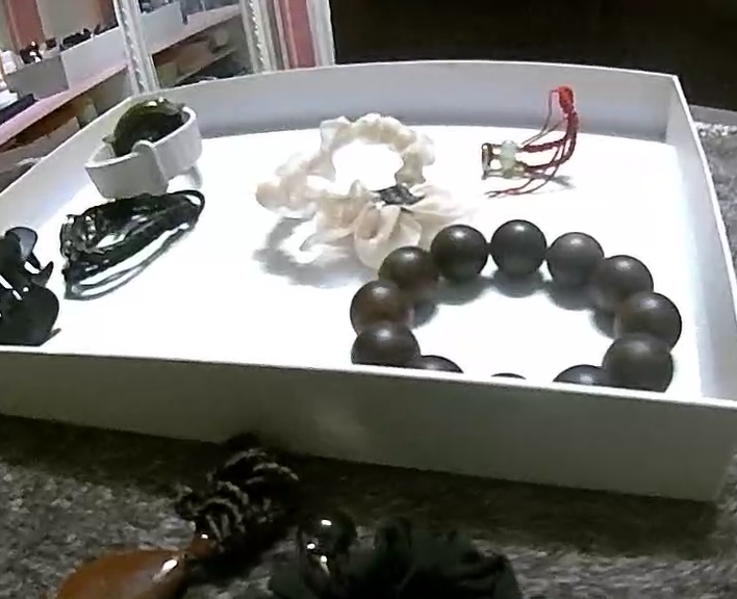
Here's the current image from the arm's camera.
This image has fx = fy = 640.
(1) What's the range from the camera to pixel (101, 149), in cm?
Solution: 33 cm
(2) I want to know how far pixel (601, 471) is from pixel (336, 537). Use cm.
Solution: 6 cm
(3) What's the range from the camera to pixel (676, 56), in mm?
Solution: 1495 mm
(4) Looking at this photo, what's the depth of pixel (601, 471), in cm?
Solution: 13 cm
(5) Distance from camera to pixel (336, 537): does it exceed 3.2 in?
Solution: yes
